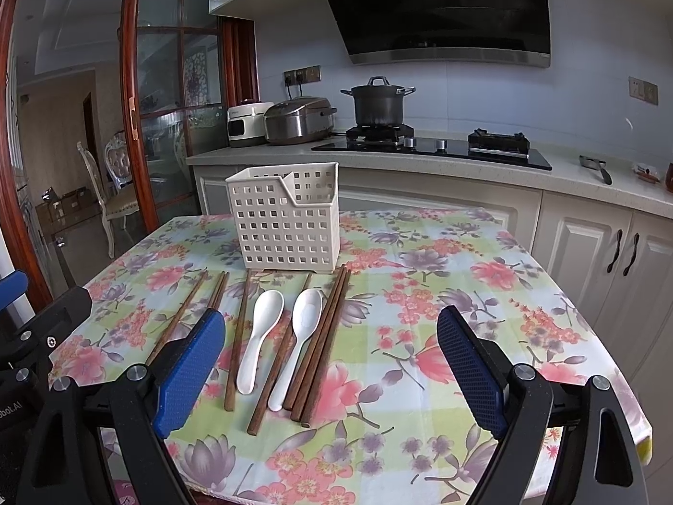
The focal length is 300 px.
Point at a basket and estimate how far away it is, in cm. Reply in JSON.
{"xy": [287, 219], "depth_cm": 40.4}
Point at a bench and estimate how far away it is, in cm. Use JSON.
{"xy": [498, 301], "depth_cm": 33.6}
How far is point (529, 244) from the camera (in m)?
0.690
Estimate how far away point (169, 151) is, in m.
1.448
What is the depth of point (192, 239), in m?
0.591
